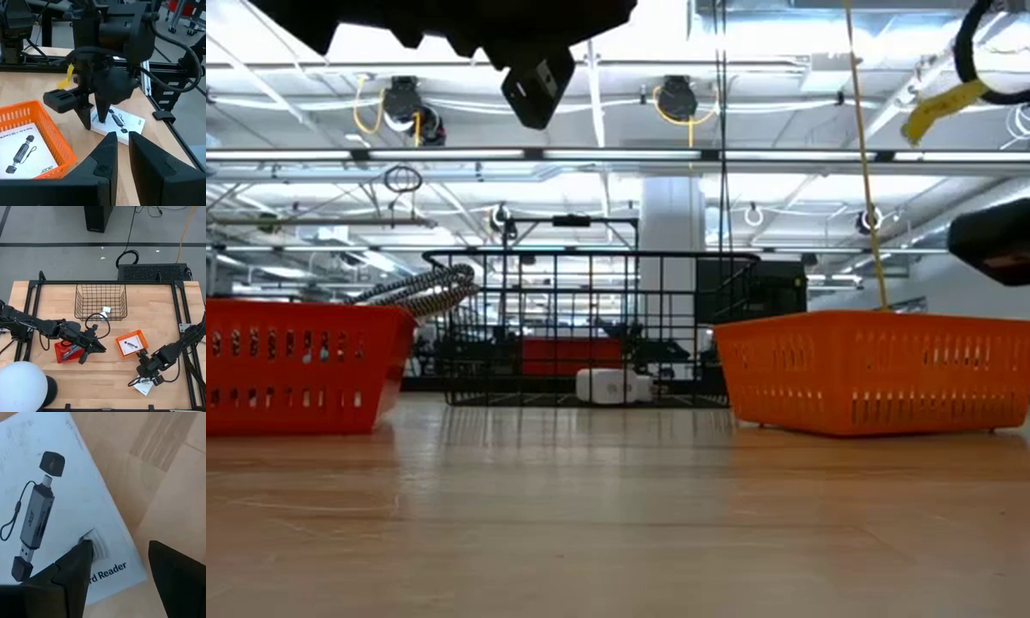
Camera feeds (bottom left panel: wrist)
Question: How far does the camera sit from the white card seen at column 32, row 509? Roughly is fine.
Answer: Close to 11 centimeters.

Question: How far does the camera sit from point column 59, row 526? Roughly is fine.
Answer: Close to 11 centimeters.

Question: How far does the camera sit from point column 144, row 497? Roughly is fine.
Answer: Close to 11 centimeters.

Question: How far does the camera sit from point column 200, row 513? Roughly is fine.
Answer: Close to 11 centimeters.

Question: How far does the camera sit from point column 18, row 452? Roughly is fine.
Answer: Close to 11 centimeters.

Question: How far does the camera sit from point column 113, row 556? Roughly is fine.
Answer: Close to 11 centimeters.

